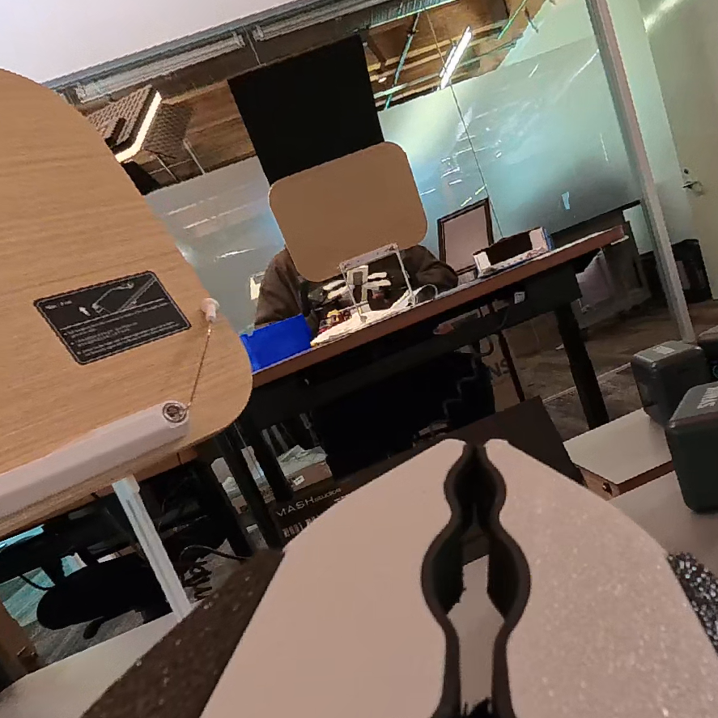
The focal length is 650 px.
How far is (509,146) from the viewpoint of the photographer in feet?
13.151

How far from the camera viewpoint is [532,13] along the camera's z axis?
13.503ft

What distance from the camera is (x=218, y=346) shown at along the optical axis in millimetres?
426

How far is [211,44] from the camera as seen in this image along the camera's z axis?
12.879ft

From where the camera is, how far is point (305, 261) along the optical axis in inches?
66.50

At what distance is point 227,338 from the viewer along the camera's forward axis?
0.433m

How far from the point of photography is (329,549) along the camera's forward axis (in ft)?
0.310

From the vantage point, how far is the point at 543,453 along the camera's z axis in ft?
1.765
